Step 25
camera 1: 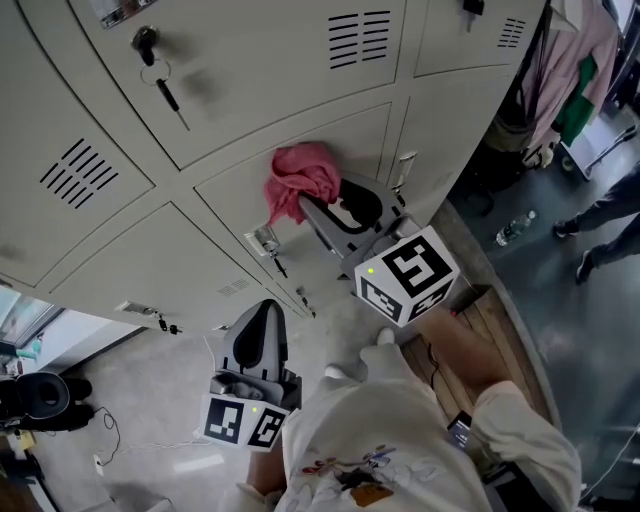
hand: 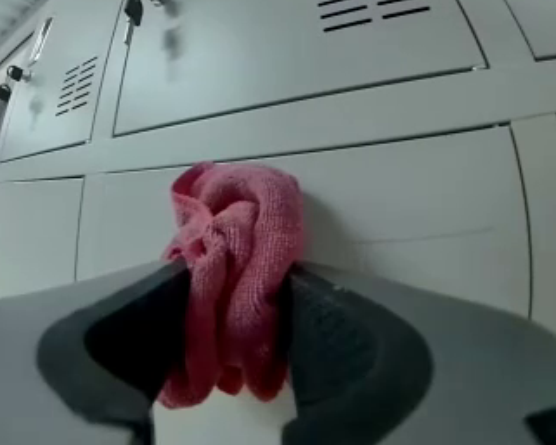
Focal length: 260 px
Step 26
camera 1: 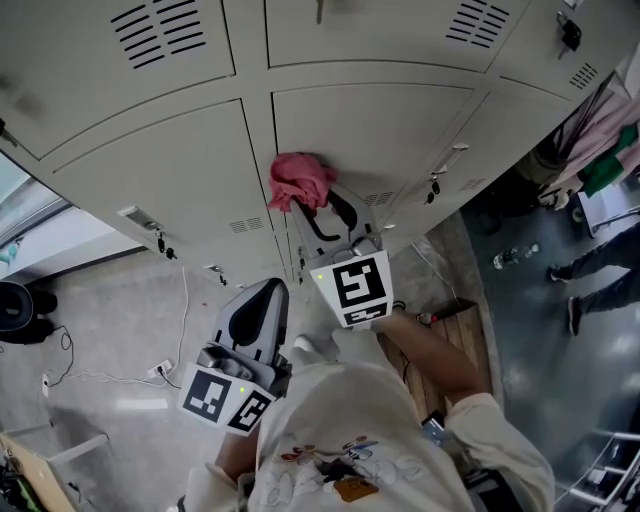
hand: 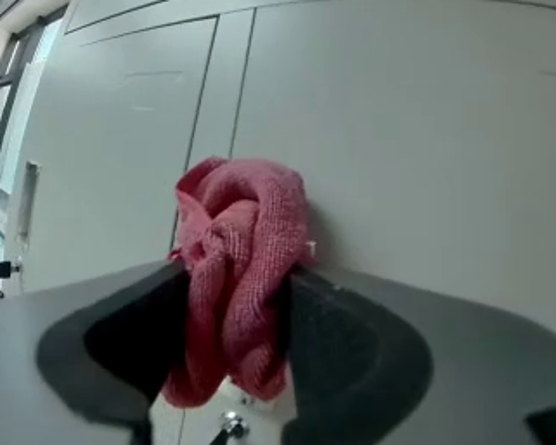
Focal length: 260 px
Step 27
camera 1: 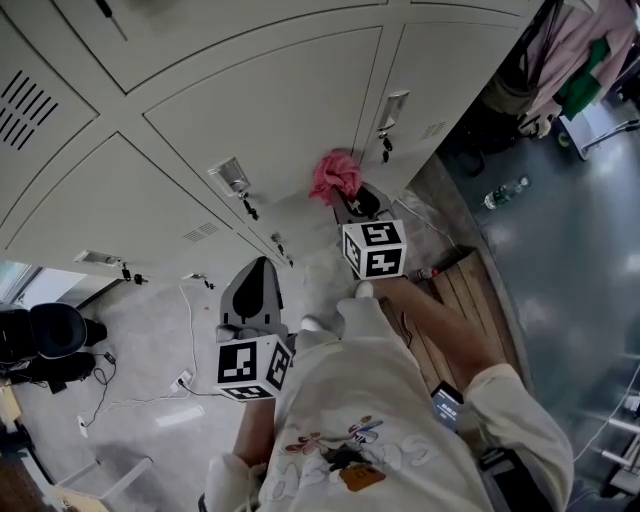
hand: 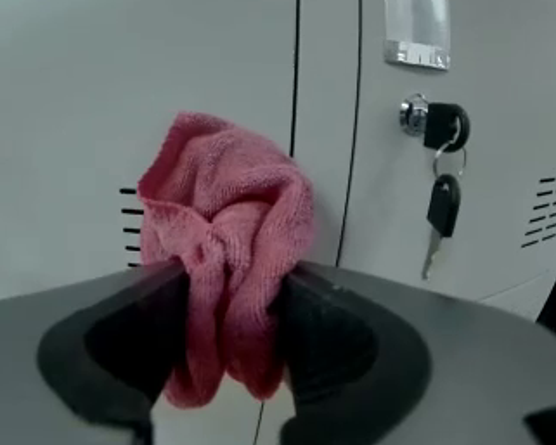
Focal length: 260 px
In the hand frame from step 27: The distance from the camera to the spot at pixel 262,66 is 3.9 inches.
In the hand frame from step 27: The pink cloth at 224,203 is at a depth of 4.1 inches.
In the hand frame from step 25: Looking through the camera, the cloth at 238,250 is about 3.7 inches away.
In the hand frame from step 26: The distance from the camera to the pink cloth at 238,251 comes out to 3.7 inches.
